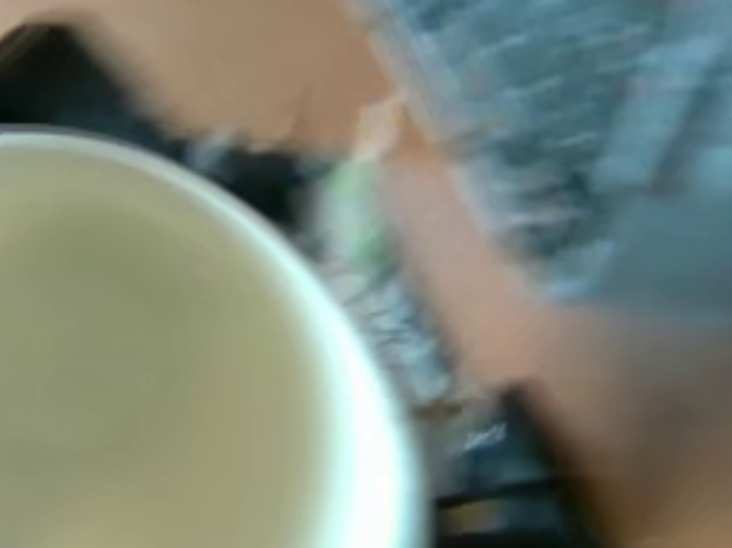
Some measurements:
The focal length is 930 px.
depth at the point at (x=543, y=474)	22.4in.
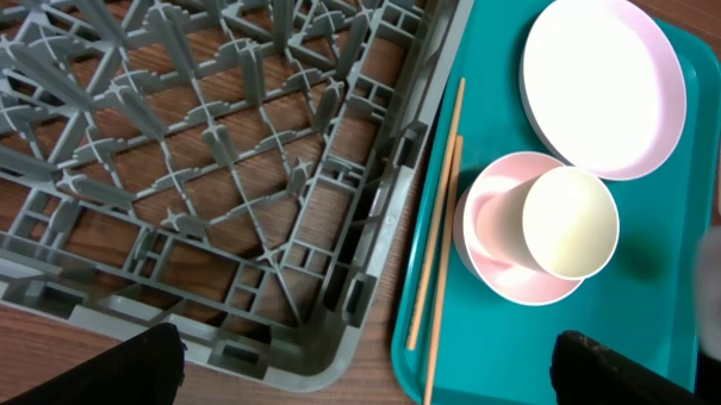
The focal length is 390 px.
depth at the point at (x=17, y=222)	10.0in.
